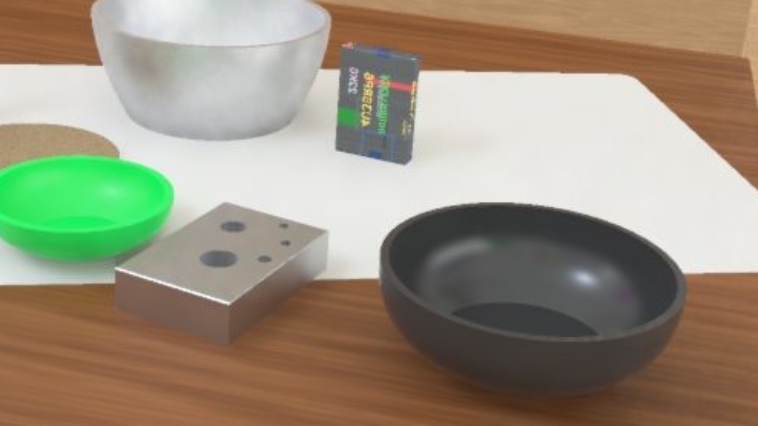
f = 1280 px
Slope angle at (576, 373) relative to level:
75 degrees
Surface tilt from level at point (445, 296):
36 degrees
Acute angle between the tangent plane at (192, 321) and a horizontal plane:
90 degrees
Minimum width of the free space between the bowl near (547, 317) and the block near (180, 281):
0.050 m
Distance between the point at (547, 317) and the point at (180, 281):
0.168 m
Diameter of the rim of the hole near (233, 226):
0.013 m
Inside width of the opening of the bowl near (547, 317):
0.124 m
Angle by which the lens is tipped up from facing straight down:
66 degrees
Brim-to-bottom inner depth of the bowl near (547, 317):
0.040 m
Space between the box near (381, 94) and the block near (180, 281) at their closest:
0.143 m
